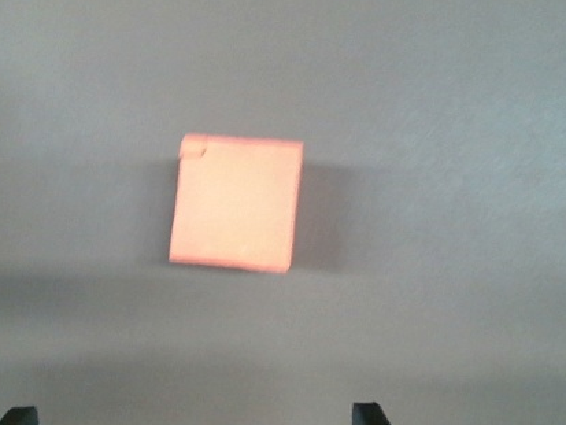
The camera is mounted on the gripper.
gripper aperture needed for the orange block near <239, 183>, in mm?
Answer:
59
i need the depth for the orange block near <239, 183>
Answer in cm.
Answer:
26.2
